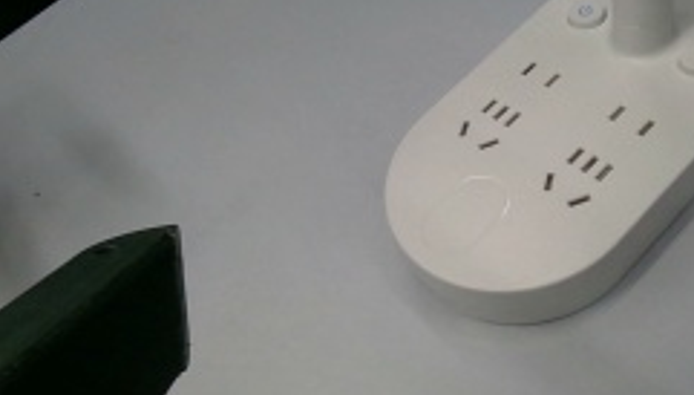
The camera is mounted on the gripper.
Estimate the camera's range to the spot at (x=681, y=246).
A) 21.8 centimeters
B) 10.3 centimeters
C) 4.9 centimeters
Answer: A
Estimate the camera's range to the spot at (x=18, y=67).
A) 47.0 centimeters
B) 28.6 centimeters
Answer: A
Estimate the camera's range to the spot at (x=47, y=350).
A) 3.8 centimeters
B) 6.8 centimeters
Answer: B
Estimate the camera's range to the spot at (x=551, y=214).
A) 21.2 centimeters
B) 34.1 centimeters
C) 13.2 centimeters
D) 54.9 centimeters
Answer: A
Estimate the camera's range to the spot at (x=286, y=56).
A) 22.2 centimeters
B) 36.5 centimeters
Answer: B
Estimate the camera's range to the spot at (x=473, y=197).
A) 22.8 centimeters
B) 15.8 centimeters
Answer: A
